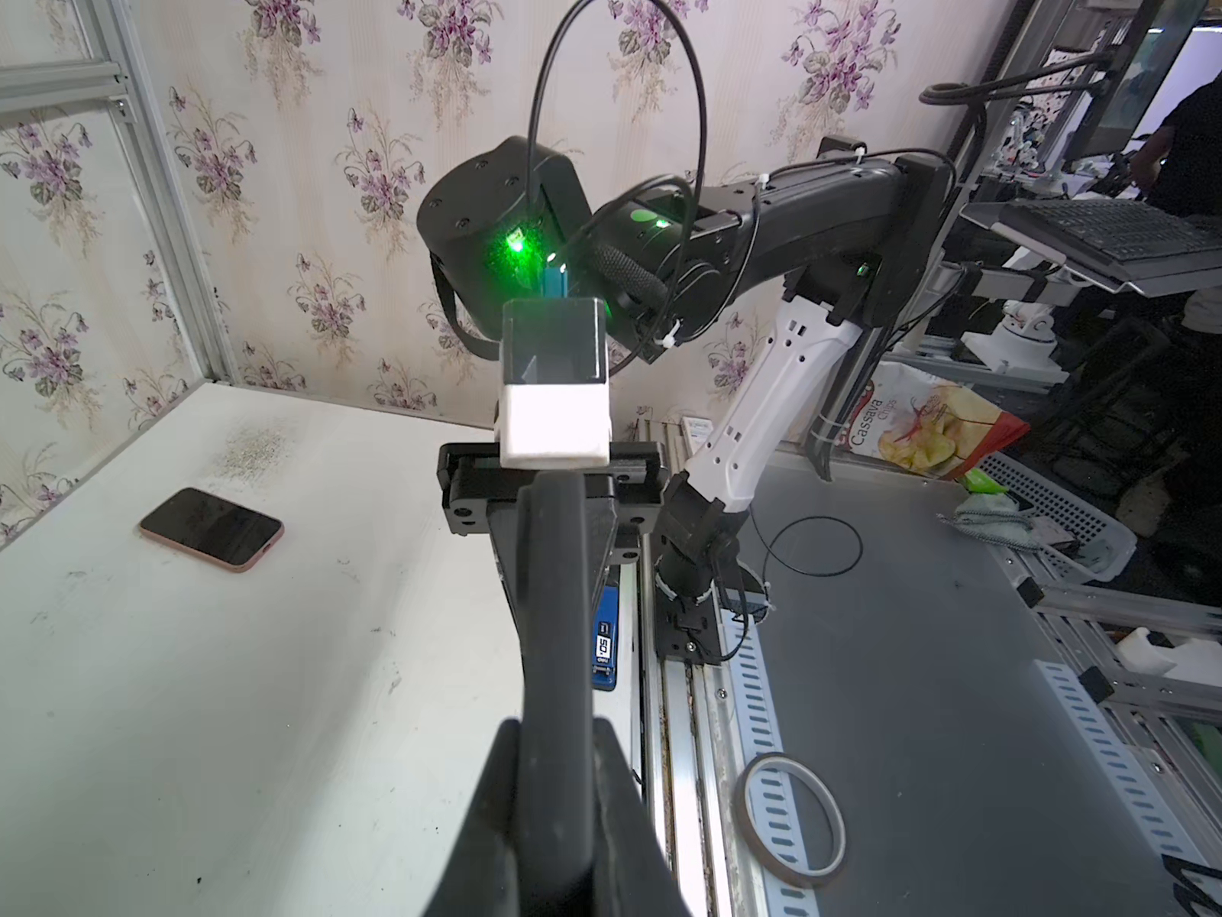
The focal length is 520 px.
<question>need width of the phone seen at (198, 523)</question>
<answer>7.4 centimetres</answer>
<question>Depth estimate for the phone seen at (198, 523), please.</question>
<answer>61.7 centimetres</answer>
